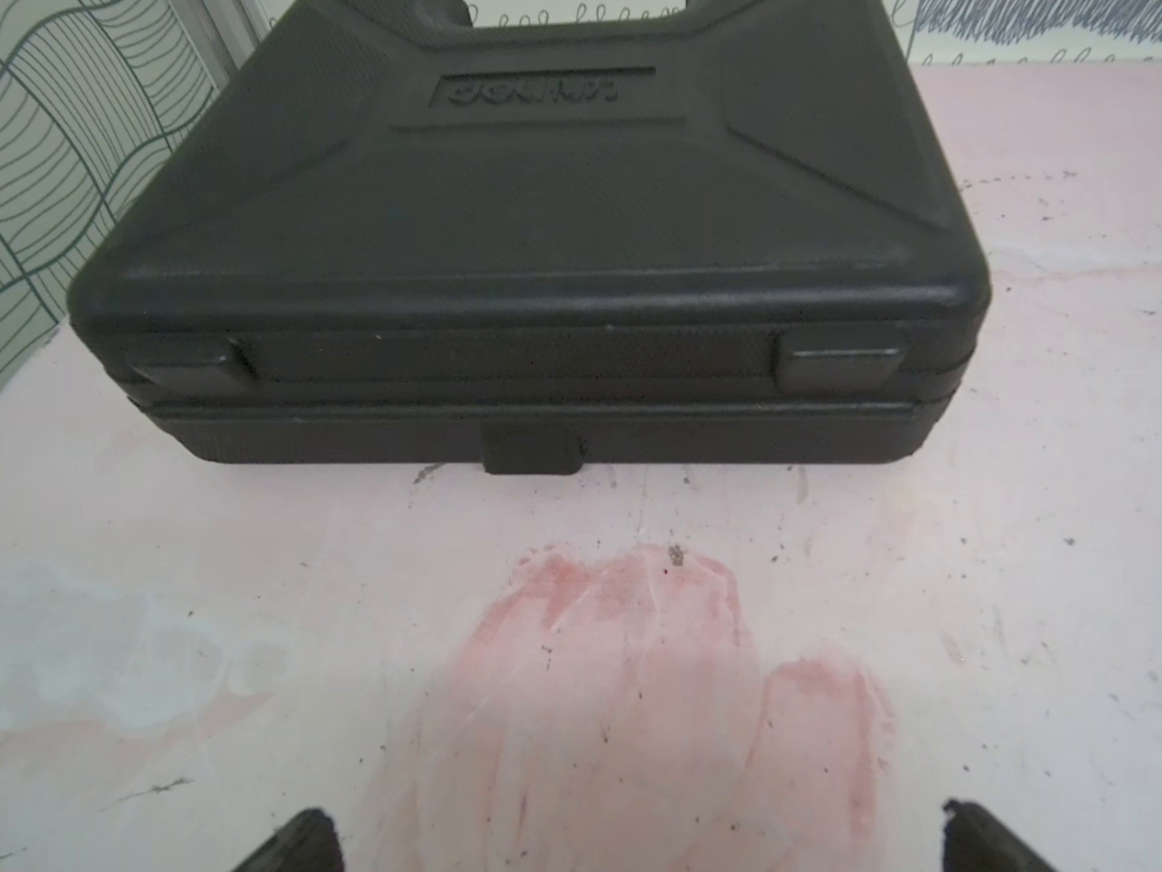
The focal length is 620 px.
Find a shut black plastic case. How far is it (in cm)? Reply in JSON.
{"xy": [532, 224], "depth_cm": 15.4}
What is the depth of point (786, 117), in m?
0.17
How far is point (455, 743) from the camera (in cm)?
15.1
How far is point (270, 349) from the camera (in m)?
0.15
